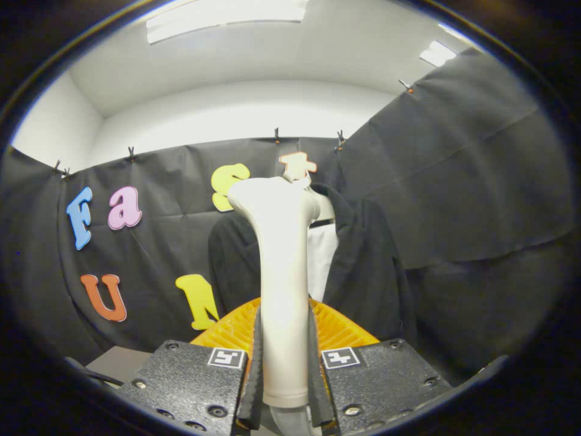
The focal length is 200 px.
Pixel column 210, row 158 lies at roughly 34.0 inches from the camera.
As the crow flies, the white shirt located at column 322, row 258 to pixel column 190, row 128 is 52.2 inches.
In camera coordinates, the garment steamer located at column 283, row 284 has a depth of 4.5 inches.
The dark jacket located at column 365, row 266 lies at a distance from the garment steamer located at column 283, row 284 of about 11.9 inches.
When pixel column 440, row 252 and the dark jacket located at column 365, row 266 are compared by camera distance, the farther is pixel column 440, row 252.
